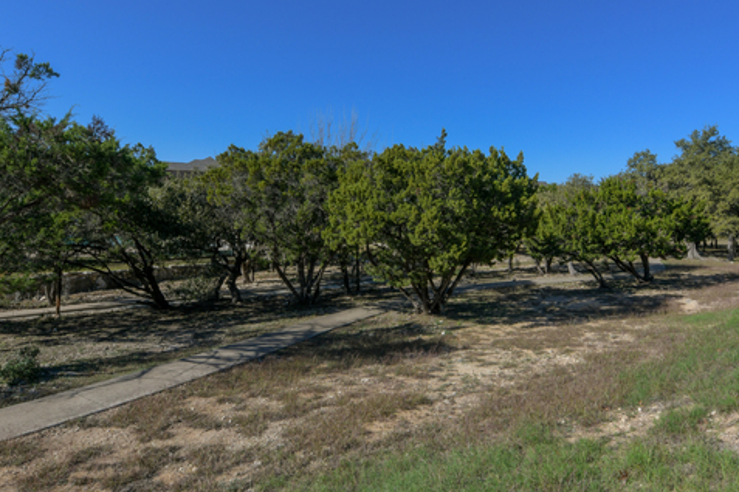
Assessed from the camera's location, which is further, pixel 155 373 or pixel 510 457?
pixel 155 373

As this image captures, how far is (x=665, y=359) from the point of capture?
788cm

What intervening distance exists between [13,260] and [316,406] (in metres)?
11.7

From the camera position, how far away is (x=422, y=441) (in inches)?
200

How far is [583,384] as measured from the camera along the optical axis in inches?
268

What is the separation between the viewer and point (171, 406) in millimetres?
6620

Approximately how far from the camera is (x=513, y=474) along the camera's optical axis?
3.77 meters

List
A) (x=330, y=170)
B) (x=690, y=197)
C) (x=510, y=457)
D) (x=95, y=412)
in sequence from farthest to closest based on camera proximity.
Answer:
(x=690, y=197) → (x=330, y=170) → (x=95, y=412) → (x=510, y=457)

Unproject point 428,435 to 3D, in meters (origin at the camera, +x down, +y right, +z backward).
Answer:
(2.31, 0.70, -5.27)

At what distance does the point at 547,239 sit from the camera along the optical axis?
21.9 meters

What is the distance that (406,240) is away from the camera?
13727mm

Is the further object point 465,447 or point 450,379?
point 450,379

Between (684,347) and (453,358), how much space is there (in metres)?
4.26

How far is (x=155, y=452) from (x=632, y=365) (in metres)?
7.65

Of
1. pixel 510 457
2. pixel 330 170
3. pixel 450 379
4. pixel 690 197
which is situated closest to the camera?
pixel 510 457

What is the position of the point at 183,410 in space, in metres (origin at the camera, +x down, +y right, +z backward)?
(2.53, -2.86, -6.40)

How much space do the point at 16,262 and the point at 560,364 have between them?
592 inches

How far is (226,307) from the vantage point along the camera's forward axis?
741 inches

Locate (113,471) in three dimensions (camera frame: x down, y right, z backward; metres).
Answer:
(2.50, -2.84, -4.52)

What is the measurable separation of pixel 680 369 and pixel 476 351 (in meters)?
3.96

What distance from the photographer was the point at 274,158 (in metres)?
15.8

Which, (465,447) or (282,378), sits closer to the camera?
(465,447)

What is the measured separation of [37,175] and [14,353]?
5.80 m
